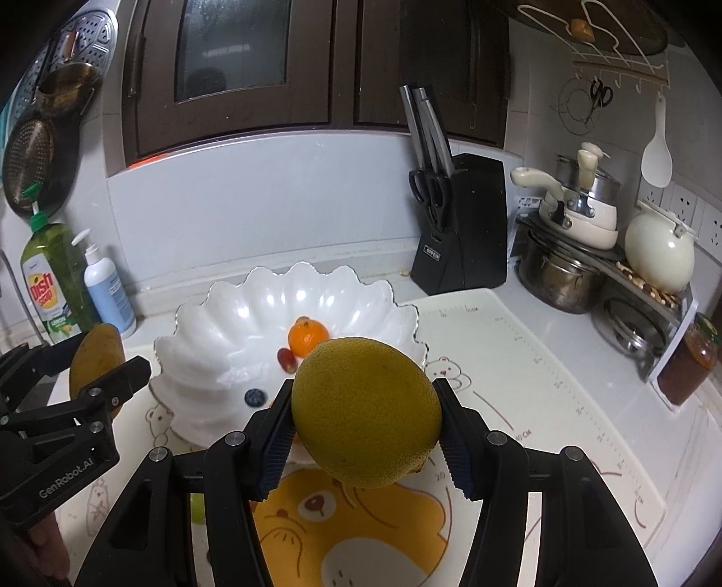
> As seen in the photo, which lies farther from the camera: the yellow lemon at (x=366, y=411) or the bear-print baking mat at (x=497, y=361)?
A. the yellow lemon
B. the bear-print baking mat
B
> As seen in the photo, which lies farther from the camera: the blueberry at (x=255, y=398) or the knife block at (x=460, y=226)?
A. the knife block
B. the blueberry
A
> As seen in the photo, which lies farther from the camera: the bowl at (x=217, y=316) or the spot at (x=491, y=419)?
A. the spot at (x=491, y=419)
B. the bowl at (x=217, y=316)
B
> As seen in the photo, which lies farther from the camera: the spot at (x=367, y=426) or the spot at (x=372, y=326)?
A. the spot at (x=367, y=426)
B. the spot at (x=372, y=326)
B
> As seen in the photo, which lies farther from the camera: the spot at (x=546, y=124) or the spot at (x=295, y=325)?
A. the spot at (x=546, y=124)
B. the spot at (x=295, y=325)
A
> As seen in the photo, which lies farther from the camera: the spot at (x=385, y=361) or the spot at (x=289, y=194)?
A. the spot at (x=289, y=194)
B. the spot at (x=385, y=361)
A
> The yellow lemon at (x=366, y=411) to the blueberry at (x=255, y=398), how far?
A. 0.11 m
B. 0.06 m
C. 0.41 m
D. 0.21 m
D
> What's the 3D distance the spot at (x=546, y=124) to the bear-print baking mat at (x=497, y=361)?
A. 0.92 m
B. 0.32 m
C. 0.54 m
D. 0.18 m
C
